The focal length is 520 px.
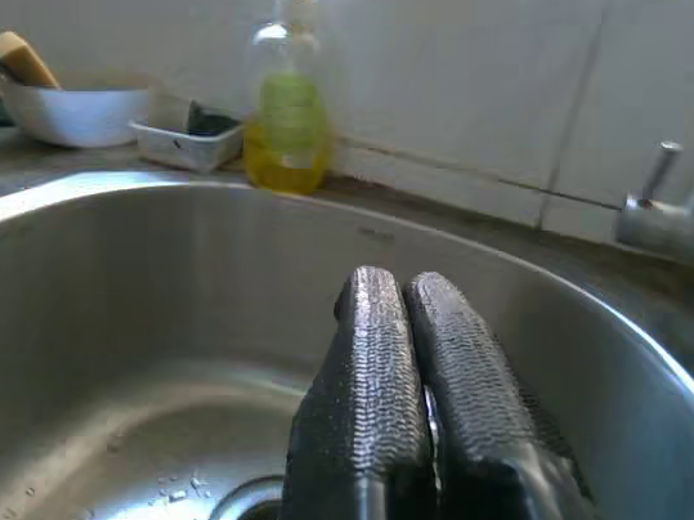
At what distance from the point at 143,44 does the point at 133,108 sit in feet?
0.296

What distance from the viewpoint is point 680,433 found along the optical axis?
26.5 cm

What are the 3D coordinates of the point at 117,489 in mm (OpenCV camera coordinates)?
(-171, 172, 398)

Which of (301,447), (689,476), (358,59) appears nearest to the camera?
(301,447)

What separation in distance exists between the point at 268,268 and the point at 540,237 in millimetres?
223

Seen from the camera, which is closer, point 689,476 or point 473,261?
point 689,476

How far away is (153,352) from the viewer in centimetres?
45.1

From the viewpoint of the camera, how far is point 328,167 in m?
0.464

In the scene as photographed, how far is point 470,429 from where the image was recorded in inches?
2.41

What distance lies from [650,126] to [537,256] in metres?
0.120

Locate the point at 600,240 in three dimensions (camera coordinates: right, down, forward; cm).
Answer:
(19.9, -1.6, 40.8)

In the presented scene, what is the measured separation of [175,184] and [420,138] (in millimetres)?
201

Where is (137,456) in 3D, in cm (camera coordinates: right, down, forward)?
(-16.6, 15.5, 42.1)

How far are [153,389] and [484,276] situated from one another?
0.294 m

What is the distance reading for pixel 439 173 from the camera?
1.428 feet

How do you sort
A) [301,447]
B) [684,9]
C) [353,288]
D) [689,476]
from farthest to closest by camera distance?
[684,9] > [689,476] > [353,288] > [301,447]

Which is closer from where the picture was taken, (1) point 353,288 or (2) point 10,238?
(1) point 353,288

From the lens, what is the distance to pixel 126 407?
441 mm

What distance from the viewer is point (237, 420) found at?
1.509 feet

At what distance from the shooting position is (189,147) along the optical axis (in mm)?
425

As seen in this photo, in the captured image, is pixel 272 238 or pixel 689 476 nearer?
pixel 689 476

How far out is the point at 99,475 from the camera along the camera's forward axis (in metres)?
0.402

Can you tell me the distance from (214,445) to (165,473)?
0.139 feet
